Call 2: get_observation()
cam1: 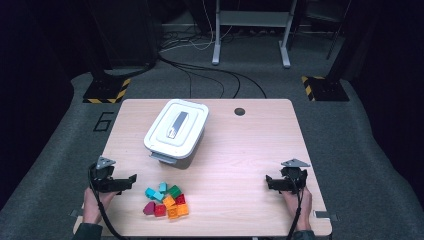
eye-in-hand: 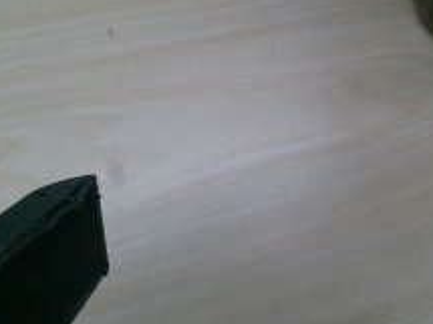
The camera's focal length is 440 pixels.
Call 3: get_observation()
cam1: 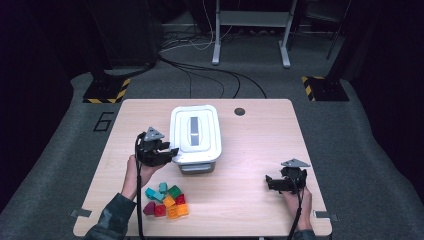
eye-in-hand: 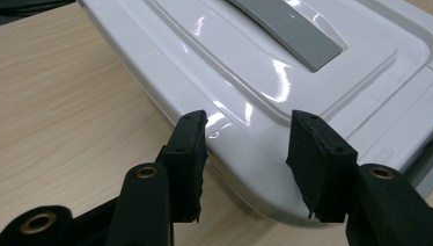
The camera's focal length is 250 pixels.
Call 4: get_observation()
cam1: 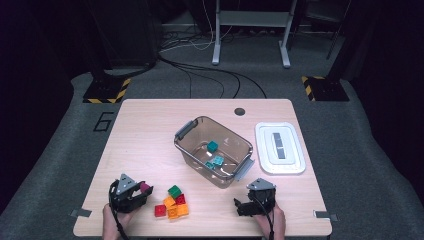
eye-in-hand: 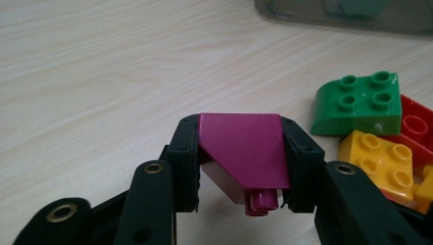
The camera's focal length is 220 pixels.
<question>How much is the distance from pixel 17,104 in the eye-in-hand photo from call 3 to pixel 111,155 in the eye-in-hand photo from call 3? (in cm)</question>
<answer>Roughly 13.3 cm.</answer>
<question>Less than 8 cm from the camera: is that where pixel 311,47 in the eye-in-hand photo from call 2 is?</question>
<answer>Nope</answer>
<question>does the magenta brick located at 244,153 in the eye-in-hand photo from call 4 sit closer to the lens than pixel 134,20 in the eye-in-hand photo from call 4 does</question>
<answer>Yep</answer>
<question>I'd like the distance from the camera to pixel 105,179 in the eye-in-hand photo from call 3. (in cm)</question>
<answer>Close to 23.9 cm.</answer>
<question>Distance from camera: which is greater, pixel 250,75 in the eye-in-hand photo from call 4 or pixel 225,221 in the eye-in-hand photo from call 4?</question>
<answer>That's pixel 250,75 in the eye-in-hand photo from call 4.</answer>
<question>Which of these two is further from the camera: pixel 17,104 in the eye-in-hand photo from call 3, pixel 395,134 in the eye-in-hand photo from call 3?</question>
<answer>Pixel 17,104 in the eye-in-hand photo from call 3 is farther.</answer>
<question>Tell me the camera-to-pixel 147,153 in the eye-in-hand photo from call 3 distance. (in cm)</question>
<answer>It's roughly 25.2 cm from the lens.</answer>
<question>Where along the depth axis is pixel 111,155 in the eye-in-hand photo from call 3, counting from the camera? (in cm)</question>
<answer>About 25.2 cm.</answer>
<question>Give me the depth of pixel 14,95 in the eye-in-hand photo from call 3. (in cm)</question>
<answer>That's 29.0 cm.</answer>
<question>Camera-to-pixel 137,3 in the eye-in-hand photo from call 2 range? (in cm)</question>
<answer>That's 20.6 cm.</answer>
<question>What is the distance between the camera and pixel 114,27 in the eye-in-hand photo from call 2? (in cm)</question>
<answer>Pixel 114,27 in the eye-in-hand photo from call 2 sits about 19.9 cm away.</answer>
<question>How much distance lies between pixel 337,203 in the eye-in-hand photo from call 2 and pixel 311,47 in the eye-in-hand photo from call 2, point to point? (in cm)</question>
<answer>Estimated: 7.3 cm.</answer>
